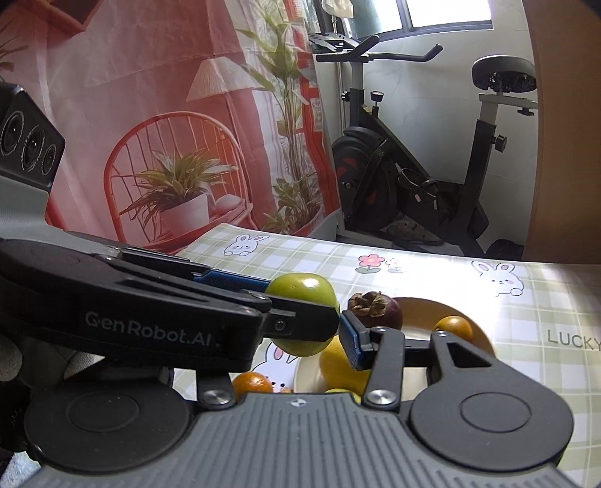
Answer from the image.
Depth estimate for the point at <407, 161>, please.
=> ~0.940 metres
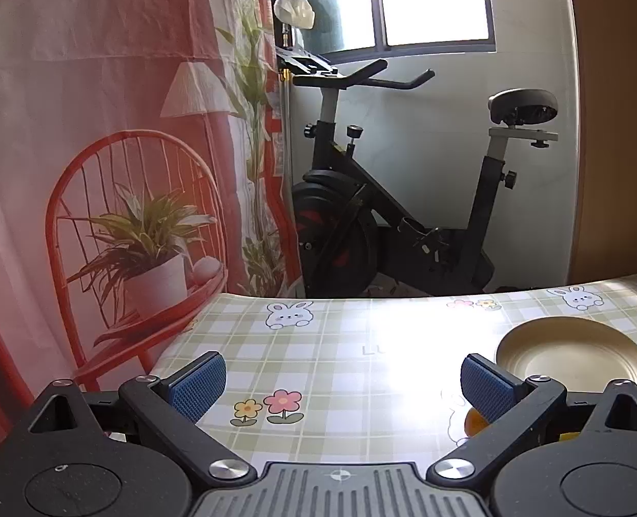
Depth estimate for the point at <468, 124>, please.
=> ~1.205 metres
